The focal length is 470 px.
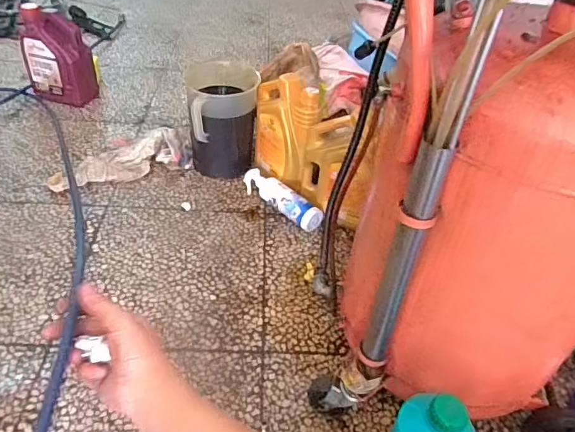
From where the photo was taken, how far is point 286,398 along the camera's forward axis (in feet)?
2.680

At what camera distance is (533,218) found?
1.605ft

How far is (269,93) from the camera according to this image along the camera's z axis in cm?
117.2

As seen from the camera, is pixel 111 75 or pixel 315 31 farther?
pixel 315 31

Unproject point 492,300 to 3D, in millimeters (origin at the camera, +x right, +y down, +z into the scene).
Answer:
(251, 102, 580)

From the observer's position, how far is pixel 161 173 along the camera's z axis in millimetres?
1227

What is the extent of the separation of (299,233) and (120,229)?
415 millimetres

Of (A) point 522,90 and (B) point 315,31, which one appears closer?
(A) point 522,90

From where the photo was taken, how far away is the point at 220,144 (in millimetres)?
1183

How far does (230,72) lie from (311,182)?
34.8 centimetres

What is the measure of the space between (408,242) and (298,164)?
0.616 meters

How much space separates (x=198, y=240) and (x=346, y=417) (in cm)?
49.2

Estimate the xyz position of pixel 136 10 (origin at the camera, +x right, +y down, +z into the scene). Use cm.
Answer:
(-67.2, -91.8, 203.2)

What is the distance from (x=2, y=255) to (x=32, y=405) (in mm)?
371

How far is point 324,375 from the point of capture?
2.808 ft

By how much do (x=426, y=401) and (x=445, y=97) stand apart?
0.365m

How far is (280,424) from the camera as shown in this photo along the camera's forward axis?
2.571 ft

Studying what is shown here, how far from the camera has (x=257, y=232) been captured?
1108mm

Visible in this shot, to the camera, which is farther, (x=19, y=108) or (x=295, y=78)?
(x=19, y=108)

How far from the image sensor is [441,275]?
1.903 feet

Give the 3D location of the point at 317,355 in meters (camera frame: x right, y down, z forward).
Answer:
(0.055, 0.259, 0.881)

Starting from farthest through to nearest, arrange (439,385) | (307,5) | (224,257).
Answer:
(307,5) → (224,257) → (439,385)

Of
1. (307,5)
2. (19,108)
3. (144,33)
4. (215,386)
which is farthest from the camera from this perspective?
(307,5)
